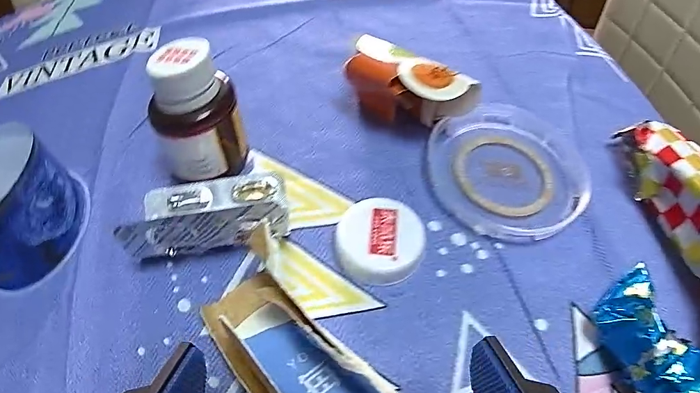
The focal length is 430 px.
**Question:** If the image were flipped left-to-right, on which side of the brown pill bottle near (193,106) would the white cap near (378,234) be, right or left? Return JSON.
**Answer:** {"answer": "left"}

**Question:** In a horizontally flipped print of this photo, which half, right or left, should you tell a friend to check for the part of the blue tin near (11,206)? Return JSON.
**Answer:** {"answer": "right"}

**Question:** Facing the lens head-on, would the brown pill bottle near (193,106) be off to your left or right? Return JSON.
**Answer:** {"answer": "right"}

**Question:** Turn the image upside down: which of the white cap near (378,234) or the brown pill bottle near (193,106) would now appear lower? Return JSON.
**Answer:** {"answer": "the brown pill bottle"}

